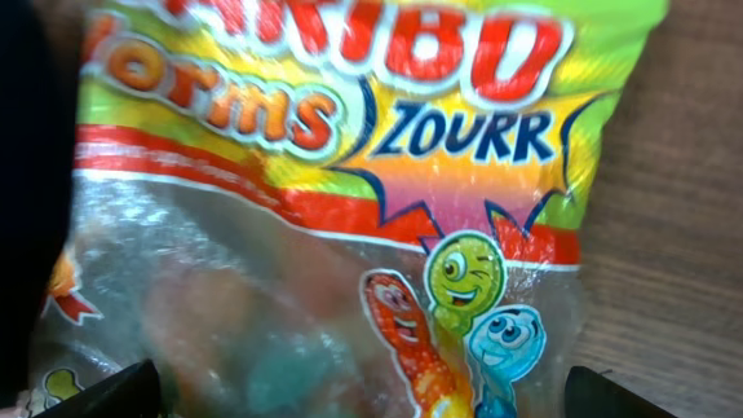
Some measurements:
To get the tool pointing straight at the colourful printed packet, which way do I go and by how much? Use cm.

0.6 cm left; 4.3 cm up

